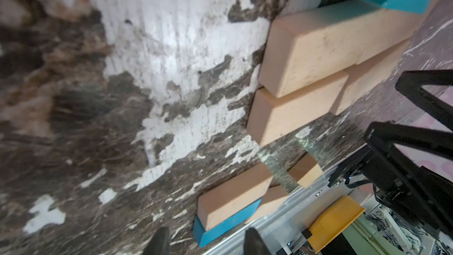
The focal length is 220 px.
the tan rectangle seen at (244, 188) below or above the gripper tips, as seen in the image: above
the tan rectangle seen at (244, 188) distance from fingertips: 2.8 in
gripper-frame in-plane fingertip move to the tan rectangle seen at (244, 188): right: 1.1 in, down: 1.2 in
